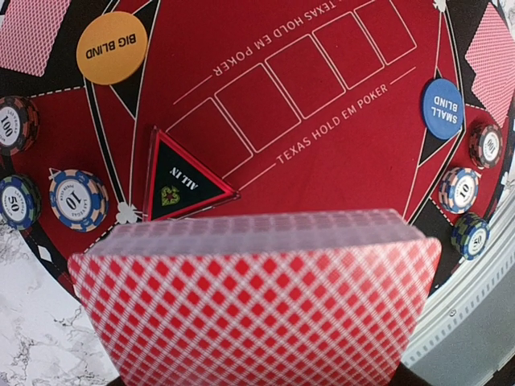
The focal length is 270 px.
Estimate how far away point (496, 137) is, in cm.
17.7
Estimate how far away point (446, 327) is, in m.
0.27
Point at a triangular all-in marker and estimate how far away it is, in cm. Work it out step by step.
Position in the image: (183, 188)
Endpoints: (148, 174), (224, 181)
Size in pixels = √((224 − 148)² + (181 − 174)²) = 76 px
Real size ≈ 4.8 cm
Depth = focal length × real size ÷ size in pixels = 270 × 4.8 ÷ 76 = 17.1 cm
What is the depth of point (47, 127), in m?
0.14
